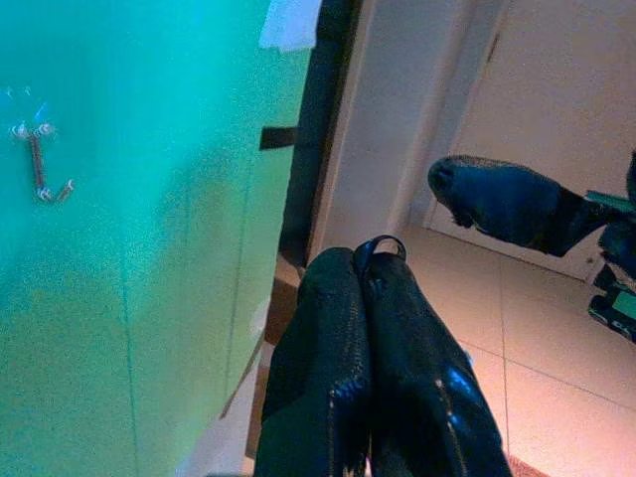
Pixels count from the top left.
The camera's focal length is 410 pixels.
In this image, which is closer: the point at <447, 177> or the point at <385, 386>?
The point at <385, 386>.

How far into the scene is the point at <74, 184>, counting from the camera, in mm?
159 millimeters.

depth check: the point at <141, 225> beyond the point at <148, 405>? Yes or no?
No.

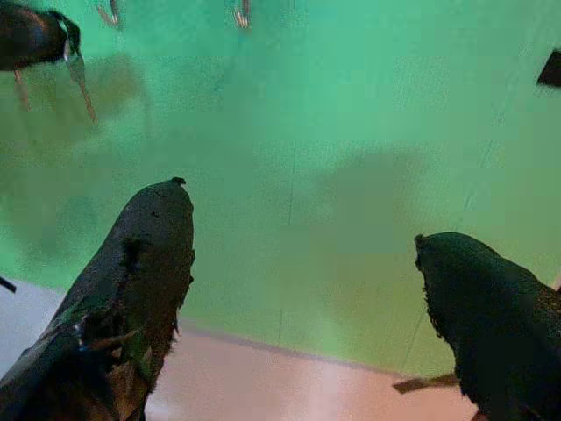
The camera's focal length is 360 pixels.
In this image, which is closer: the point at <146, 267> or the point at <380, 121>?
The point at <146, 267>.

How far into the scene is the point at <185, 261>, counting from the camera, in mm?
81 millimeters.

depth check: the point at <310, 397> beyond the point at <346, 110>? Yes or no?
Yes.

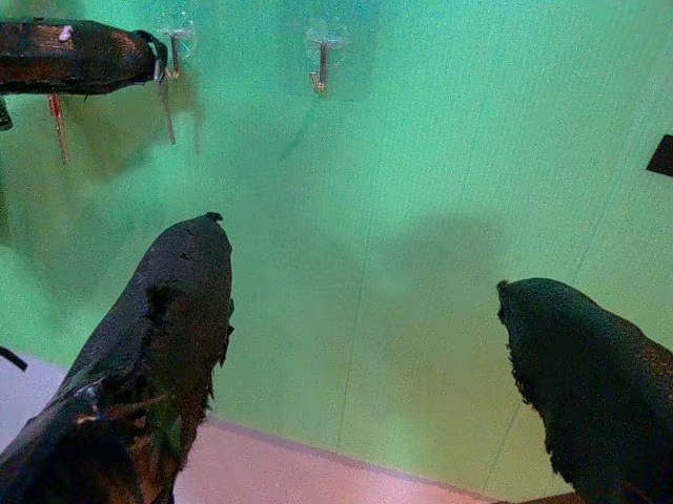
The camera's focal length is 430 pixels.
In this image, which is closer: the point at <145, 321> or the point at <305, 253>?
The point at <145, 321>.

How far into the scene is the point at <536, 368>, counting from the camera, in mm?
84 millimeters.

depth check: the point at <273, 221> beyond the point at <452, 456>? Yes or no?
No.

